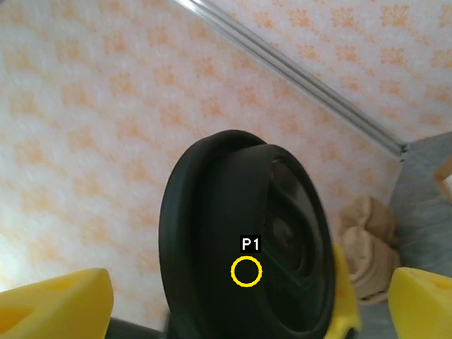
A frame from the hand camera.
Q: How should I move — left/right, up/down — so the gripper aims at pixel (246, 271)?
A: That's 0 cm to the left and 1 cm up.
